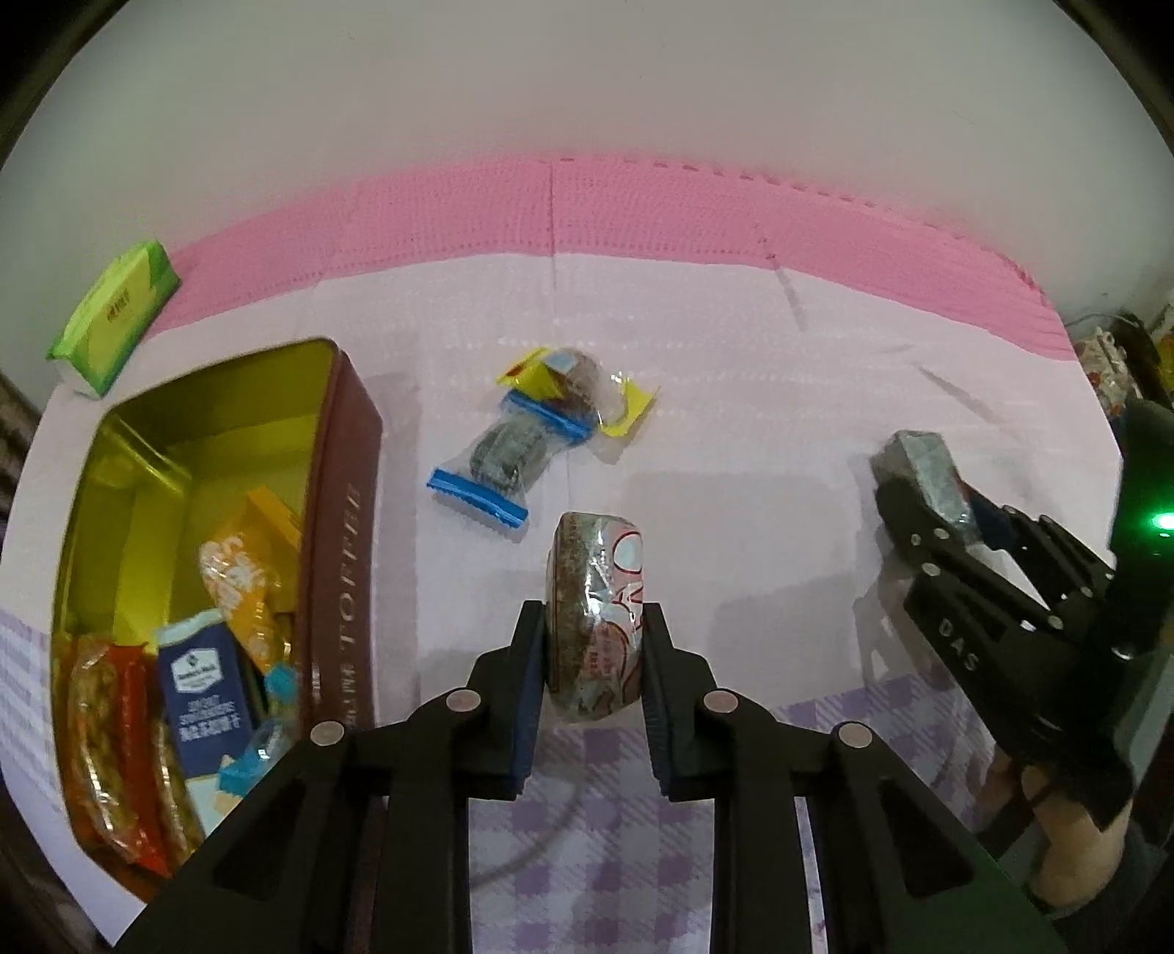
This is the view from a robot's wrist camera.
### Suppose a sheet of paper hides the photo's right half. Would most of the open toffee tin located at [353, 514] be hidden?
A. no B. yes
A

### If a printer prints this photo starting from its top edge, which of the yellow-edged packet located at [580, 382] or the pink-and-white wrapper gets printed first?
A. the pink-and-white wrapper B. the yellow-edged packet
B

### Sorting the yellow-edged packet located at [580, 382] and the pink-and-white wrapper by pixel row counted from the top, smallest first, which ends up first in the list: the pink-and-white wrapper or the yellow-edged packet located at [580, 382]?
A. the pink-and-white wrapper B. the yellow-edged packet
B

